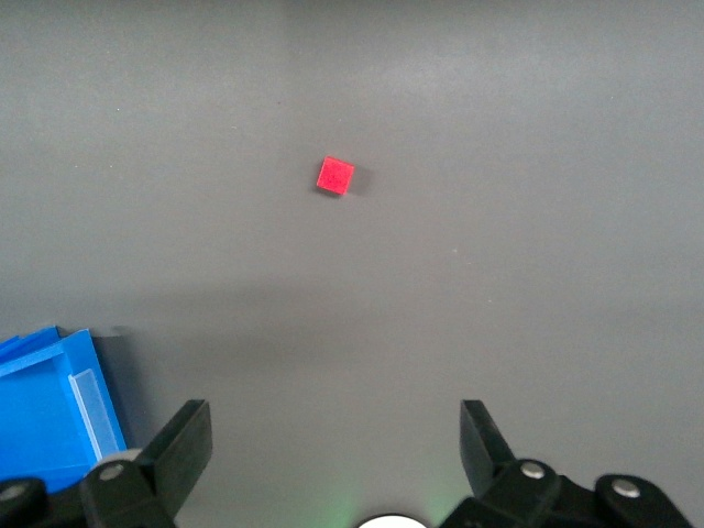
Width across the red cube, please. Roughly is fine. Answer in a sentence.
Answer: A gripper closing on the red cube needs an opening of about 4 centimeters.
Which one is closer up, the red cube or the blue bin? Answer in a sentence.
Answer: Of the blue bin and the red cube, the one nearer the lens is the red cube.
